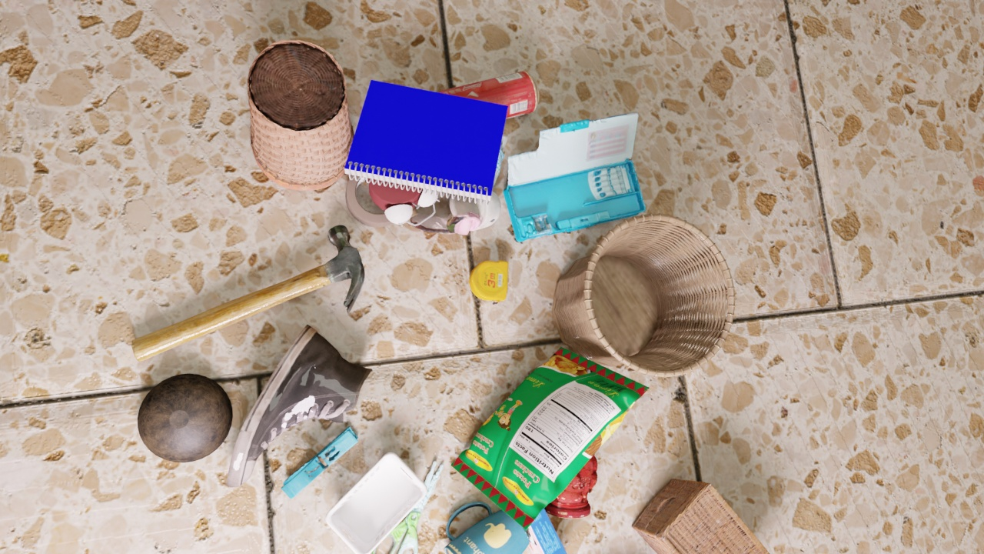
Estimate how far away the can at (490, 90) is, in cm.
111.9
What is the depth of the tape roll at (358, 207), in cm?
107.4
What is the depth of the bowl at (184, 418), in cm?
95.2
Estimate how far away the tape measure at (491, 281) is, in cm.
109.7
